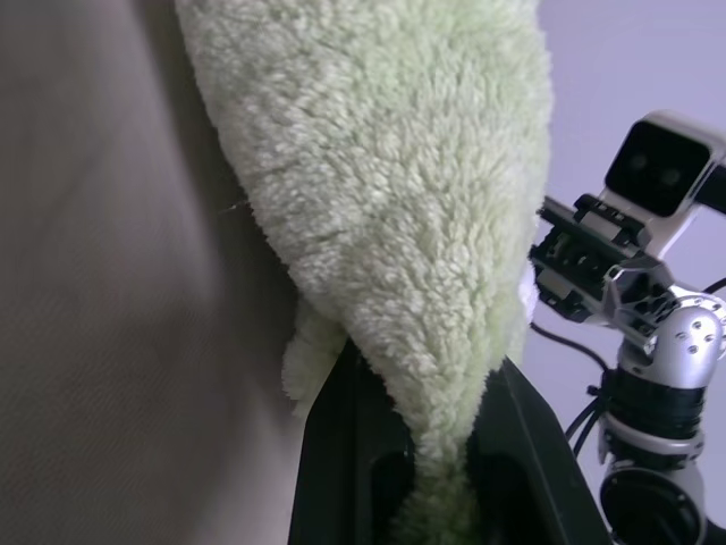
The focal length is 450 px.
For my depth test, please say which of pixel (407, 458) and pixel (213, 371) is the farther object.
pixel (213, 371)
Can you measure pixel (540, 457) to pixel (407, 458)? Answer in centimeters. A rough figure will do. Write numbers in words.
two centimetres
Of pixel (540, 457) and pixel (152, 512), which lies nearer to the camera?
pixel (540, 457)
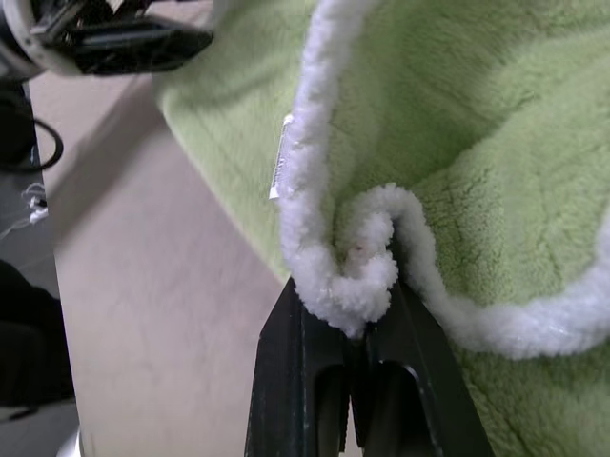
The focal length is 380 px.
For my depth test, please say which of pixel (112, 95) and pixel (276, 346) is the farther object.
pixel (112, 95)
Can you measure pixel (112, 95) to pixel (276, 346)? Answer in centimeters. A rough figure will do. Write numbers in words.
thirty-two centimetres
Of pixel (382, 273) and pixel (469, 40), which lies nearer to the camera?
pixel (382, 273)
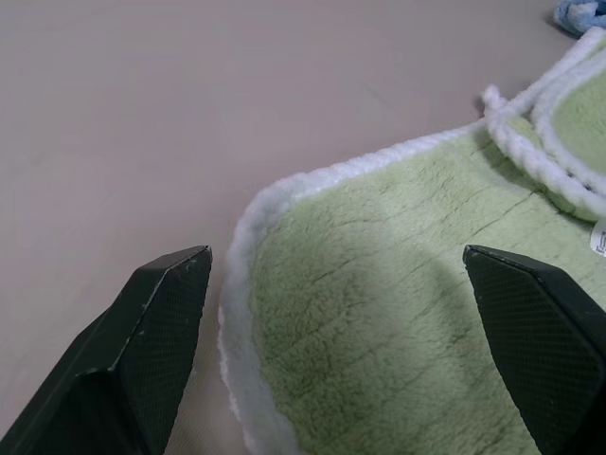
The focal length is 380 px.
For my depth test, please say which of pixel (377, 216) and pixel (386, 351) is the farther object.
pixel (377, 216)
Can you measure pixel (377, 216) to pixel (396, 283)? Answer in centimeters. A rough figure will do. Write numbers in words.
three centimetres
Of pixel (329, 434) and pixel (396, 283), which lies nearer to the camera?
pixel (329, 434)
